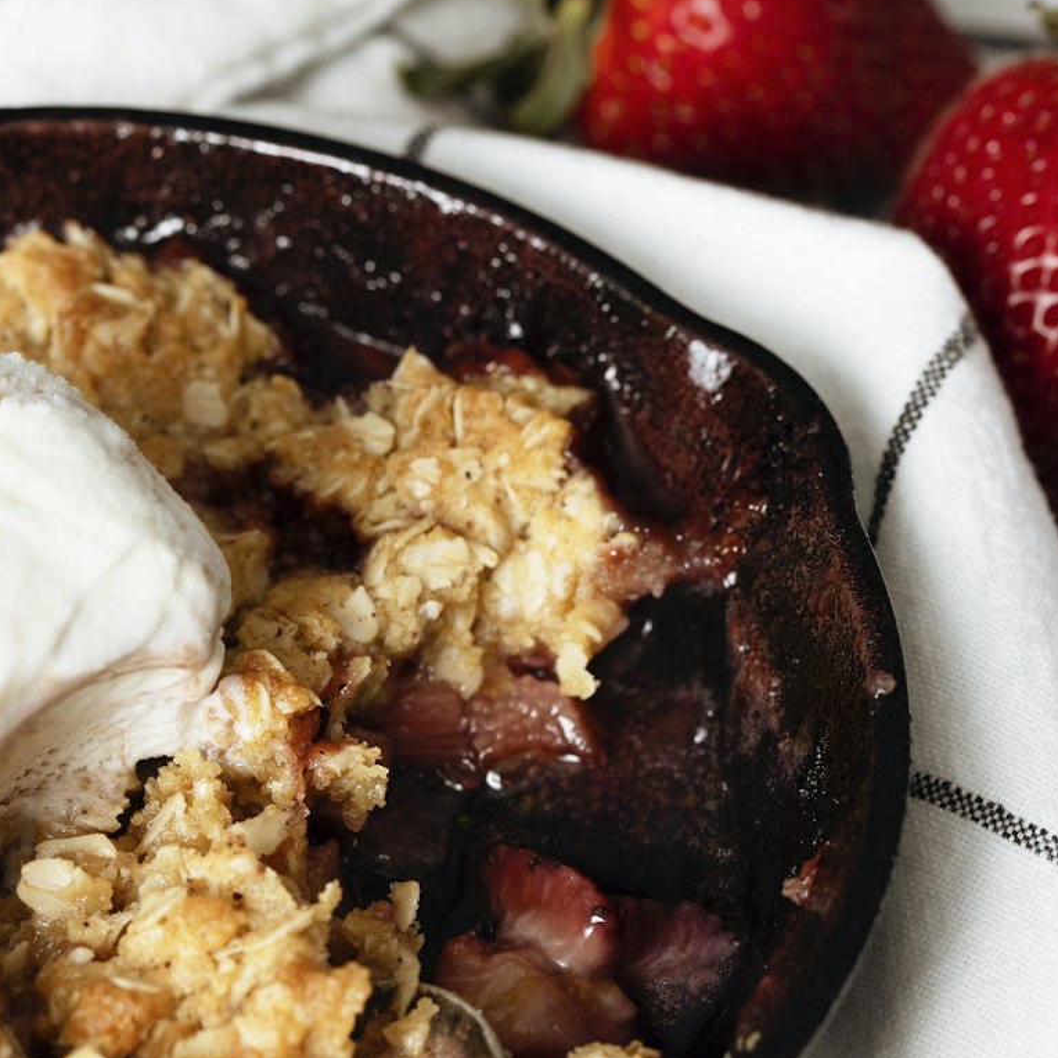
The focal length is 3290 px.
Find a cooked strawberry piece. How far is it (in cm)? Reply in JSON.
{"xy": [488, 727], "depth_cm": 33.1}
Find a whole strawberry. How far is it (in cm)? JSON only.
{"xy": [722, 7], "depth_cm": 39.3}
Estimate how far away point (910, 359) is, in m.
0.347
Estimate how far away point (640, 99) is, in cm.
40.1
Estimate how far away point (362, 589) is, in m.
0.327
